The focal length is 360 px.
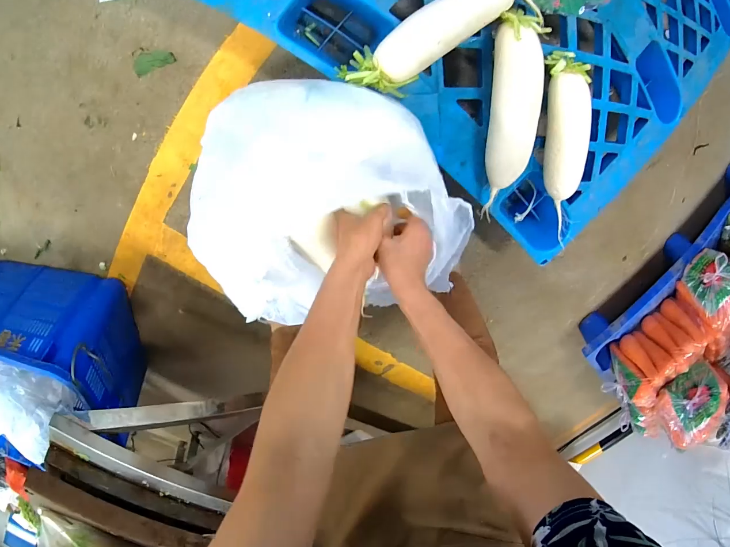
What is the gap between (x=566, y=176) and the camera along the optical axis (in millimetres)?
505

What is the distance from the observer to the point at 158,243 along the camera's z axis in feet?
2.384

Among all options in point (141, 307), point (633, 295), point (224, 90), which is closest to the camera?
point (224, 90)

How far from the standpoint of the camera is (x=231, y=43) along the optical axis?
0.494 m

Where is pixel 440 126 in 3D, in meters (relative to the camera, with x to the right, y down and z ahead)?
(0.120, -0.227, 0.506)

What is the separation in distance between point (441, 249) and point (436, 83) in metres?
0.248

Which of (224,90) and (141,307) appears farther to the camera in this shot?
(141,307)

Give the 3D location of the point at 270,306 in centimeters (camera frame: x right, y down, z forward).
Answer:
(-14.6, 5.1, 53.2)

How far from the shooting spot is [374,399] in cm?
117.4

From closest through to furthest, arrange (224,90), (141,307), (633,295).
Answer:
(224,90)
(141,307)
(633,295)

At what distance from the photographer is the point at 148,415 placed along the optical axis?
1.803ft

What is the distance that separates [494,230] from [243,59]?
25.33 inches

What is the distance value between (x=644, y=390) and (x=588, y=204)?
0.627 meters

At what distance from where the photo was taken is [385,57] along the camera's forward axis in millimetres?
385

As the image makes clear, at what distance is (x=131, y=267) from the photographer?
2.487 feet

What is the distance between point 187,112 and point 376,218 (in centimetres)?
43.6

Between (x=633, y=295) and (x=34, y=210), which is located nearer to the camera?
(x=34, y=210)

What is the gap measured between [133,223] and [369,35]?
64.2cm

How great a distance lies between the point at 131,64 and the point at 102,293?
543mm

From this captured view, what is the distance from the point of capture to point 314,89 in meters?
0.382

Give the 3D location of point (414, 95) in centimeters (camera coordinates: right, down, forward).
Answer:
(7.6, -26.0, 46.9)

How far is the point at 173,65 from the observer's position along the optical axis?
501 millimetres
